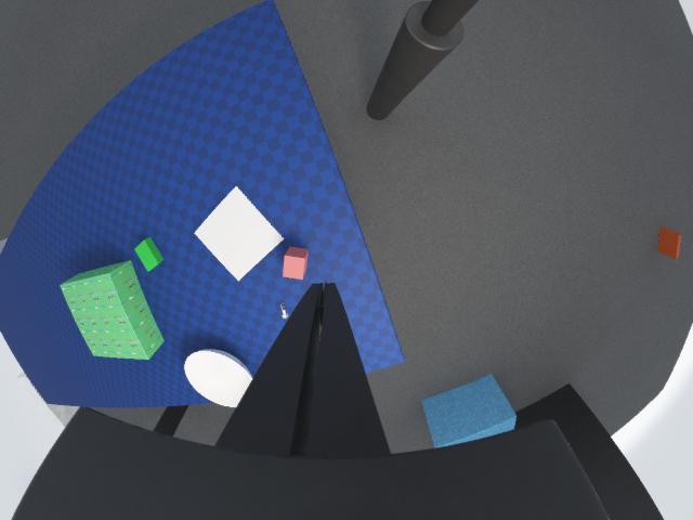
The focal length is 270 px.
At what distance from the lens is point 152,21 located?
27.85 inches

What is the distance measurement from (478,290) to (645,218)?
1.504m

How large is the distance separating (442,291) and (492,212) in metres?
0.419

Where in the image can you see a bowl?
(218, 376)

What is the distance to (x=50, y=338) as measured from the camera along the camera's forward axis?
1.623 ft

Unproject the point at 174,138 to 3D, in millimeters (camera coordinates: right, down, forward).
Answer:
(-269, -191, 342)

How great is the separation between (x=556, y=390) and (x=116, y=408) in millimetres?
3694

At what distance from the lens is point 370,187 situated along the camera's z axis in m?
1.029

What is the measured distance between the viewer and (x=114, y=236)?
0.392m

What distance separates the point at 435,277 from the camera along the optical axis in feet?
3.808

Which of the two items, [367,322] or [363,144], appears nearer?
[367,322]

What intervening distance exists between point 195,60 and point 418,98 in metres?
0.855

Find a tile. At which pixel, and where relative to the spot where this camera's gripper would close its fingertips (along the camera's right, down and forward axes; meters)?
(238, 234), offset (-0.153, -0.056, 0.262)

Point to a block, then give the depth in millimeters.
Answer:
(295, 262), 370 millimeters

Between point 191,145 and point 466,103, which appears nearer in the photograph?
point 191,145

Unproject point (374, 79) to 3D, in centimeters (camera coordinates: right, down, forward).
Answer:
(10.5, -68.5, 88.3)

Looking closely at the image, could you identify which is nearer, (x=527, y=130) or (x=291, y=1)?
(x=291, y=1)

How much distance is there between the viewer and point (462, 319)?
123.8 cm

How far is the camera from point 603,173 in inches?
38.42

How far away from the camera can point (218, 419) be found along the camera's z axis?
4.945ft

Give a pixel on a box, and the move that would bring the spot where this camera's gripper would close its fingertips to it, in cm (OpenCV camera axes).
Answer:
(113, 312), offset (-42.1, 8.0, 24.0)
